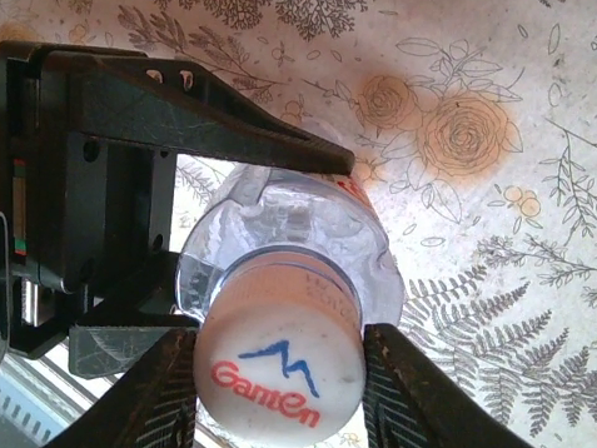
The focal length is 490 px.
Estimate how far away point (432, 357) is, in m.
0.273
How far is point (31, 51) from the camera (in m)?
0.136
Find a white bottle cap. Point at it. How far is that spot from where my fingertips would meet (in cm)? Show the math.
Where the fingertips would meet: pixel (281, 349), depth: about 9.6 cm
White bottle cap: pixel (278, 353), depth: about 8.3 cm
Forward = object depth - fingertip depth = 8.3 - 9.6 = -1.3 cm
Right of the fingertips: about -0.1 cm
Down from the fingertips: about -0.4 cm
Distance = sqrt(forward^2 + right^2 + down^2) = sqrt((-1.3)^2 + (-0.1)^2 + (-0.4)^2) = 1.4 cm
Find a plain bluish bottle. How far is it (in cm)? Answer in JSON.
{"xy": [287, 268], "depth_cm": 9.1}
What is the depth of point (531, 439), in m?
0.265
